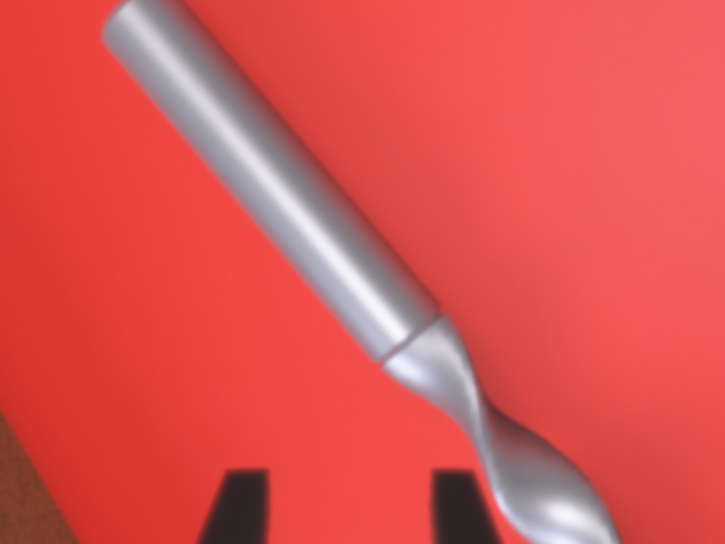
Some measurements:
Operator: Give me the direct distance from the surface at (x=499, y=390) to the surface at (x=676, y=318). Use millimeters. Digits only.
Robot: 26
Operator: How far are the surface at (x=597, y=361) and the surface at (x=491, y=401) from each other, in millimeters? Digits only.
Robot: 16
Operator: What's the depth to the surface at (x=50, y=118), in millimeters? Digits only.
Robot: 170
Operator: Next, the distance between the surface at (x=155, y=150) and the surface at (x=50, y=118). Use millimeters. Digits only.
Robot: 17
Operator: From the camera's point of view, is the surface at (x=676, y=318) more than 350 millimetres away? (yes/no)
Robot: no
Operator: Can you tell how far the surface at (x=491, y=401) is from the camera, in millimeters? Digits only.
Robot: 161
Operator: is the surface at (x=597, y=361) further away than 80 millimetres from cam
(yes/no)
Robot: yes
